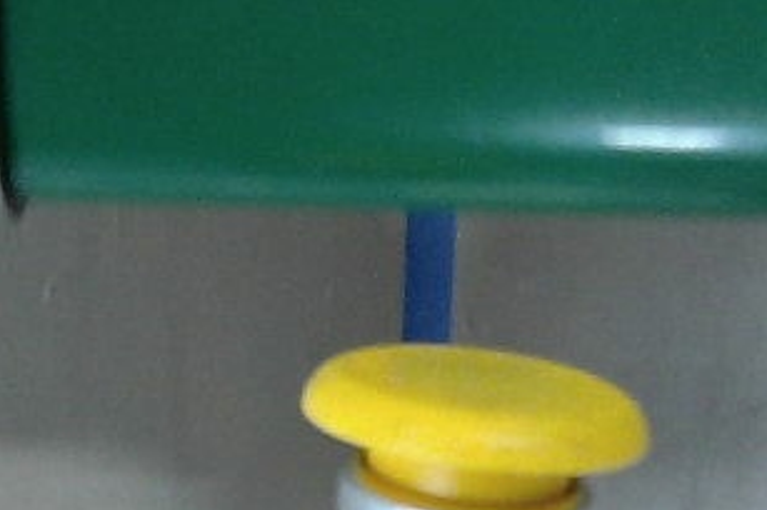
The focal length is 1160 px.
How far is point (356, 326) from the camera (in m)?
0.234
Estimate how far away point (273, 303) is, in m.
0.232
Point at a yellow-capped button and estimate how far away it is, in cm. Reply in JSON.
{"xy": [478, 428], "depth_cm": 12.6}
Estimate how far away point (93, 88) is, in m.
0.153
